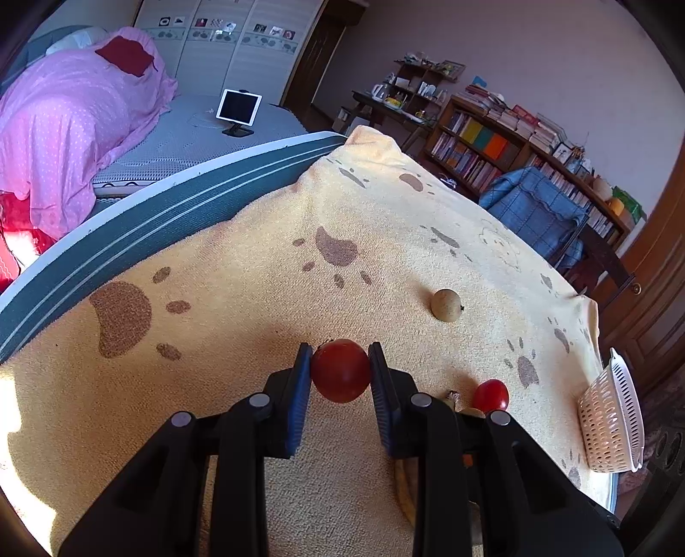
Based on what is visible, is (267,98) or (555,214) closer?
(555,214)

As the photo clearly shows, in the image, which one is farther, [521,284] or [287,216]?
[521,284]

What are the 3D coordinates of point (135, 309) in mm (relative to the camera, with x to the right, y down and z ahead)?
(-109, 14, 109)

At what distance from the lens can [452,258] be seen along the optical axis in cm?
26.5

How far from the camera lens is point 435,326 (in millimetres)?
202

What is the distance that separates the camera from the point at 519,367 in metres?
0.210

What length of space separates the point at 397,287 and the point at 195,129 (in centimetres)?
139.3

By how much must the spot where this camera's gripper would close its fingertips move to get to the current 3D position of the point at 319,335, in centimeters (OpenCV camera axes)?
(-1.2, -0.3, 2.8)

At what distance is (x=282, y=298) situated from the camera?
16.4 cm

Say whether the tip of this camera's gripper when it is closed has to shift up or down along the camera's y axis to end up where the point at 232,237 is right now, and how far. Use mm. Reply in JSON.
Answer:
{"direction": "up", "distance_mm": 65}

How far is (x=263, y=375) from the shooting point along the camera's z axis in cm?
12.7

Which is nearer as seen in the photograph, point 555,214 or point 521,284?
point 521,284

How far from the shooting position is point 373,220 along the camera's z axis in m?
0.262

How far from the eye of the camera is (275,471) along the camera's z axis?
96 millimetres

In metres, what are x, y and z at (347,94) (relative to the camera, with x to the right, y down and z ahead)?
(0.120, -2.908, 3.318)

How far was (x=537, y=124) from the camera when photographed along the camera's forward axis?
3.362 ft

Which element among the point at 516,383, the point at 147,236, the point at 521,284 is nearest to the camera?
the point at 147,236

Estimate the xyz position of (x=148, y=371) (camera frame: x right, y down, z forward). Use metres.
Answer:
(-0.094, 0.043, 0.098)

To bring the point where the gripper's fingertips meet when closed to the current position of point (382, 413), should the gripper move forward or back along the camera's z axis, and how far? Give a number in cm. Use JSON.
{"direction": "back", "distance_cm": 5.0}

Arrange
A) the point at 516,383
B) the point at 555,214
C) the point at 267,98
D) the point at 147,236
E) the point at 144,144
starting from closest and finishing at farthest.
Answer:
the point at 147,236, the point at 516,383, the point at 144,144, the point at 555,214, the point at 267,98

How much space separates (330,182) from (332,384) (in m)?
0.222

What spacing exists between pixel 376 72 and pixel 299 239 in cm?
379.9

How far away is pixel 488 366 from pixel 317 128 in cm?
360.5

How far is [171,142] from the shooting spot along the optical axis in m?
0.879

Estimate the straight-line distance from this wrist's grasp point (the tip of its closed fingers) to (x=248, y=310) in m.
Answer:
0.059

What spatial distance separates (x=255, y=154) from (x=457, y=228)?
0.970 feet

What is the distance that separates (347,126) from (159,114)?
220.2cm
